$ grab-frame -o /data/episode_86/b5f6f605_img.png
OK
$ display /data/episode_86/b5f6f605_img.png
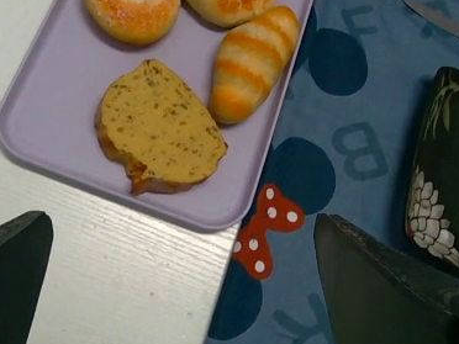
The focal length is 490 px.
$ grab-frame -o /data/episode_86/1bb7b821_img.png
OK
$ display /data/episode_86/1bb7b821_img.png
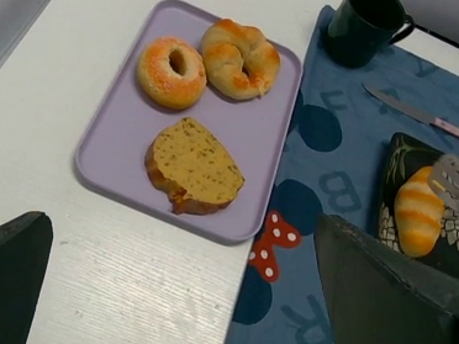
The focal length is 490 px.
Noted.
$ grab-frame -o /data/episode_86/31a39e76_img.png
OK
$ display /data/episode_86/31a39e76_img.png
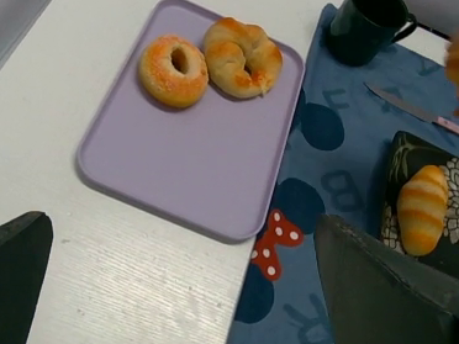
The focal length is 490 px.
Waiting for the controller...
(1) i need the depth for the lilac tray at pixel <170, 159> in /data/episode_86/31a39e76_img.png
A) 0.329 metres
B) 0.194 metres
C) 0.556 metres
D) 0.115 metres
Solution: C)
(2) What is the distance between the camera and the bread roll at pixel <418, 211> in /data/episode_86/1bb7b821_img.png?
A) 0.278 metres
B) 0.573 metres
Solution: B)
